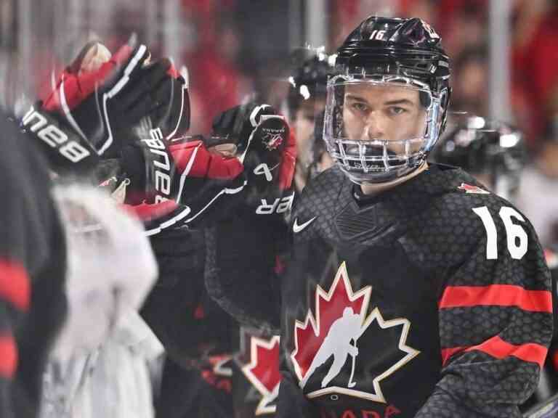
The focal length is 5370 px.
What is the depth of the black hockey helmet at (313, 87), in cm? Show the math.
Edges: (308, 48), (291, 118)
Real size ≈ 12.7 cm
Size in the image = sqrt((308 - 291)^2 + (118 - 48)^2) = 72 px
Depth = focal length * real size / size in the image = 5370 * 12.7 / 72 = 947.2 cm
